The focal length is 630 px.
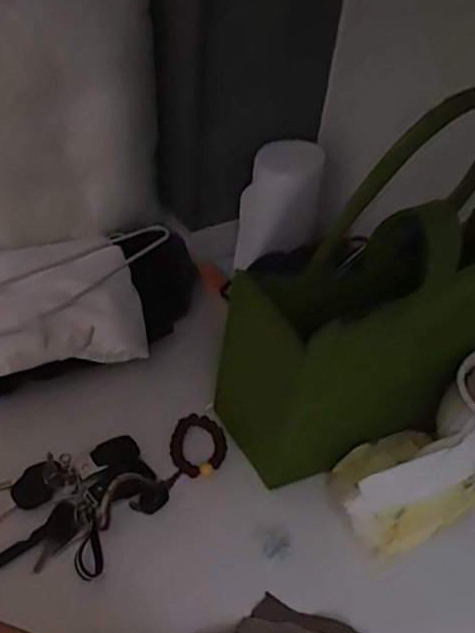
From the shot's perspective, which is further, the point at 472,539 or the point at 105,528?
the point at 472,539

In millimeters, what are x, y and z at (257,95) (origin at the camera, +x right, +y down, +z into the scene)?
(18, -284, 933)

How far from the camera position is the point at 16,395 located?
0.721 meters

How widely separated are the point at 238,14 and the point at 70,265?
1.196ft

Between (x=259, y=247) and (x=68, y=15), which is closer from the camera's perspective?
(x=68, y=15)

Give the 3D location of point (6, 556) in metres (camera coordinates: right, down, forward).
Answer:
(-0.223, 0.232, 0.554)

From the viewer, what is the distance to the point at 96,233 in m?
0.876

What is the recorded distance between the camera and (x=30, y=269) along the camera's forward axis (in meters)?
0.799

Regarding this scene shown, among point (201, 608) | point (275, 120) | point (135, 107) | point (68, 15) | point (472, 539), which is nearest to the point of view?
point (201, 608)

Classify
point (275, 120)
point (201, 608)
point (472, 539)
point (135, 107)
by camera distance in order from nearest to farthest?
point (201, 608)
point (472, 539)
point (135, 107)
point (275, 120)

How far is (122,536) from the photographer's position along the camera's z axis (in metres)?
0.599

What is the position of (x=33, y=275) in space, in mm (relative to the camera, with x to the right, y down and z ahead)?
(-261, -49, 794)

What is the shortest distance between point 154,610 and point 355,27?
0.760 metres

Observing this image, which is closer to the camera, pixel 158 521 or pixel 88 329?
pixel 158 521

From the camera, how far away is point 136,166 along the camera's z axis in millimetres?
897

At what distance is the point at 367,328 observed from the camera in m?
0.592

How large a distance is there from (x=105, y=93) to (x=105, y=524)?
0.525 meters

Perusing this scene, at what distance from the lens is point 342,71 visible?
944 millimetres

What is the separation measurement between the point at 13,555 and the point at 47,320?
0.277 m

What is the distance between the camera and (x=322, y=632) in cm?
53.0

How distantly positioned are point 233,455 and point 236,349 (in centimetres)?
11.7

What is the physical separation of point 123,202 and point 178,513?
1.496 ft

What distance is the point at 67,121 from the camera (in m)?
0.789
